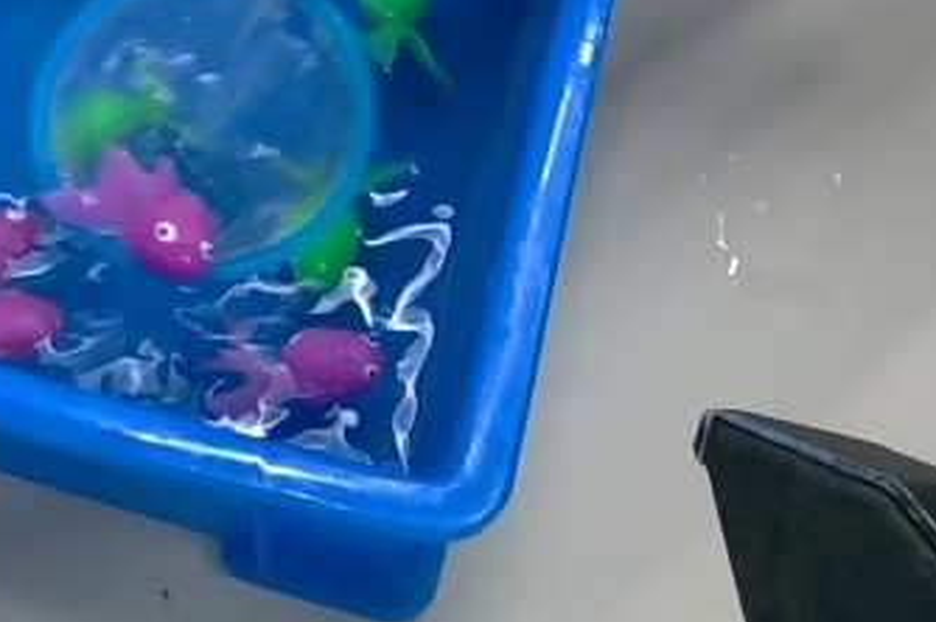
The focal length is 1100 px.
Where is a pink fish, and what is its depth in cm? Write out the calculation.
Location: (329, 362)
Endpoints: (237, 377), (382, 356)
Apparent size = sqrt((382 - 237)**2 + (377 - 356)**2) = 147 px
Real size ~ 2.9 cm
Depth = focal length * real size / apparent size = 1100 * 2.9 / 147 = 21.7 cm
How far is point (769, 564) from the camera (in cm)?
8.7
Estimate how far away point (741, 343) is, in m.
0.258
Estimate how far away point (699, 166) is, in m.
0.281
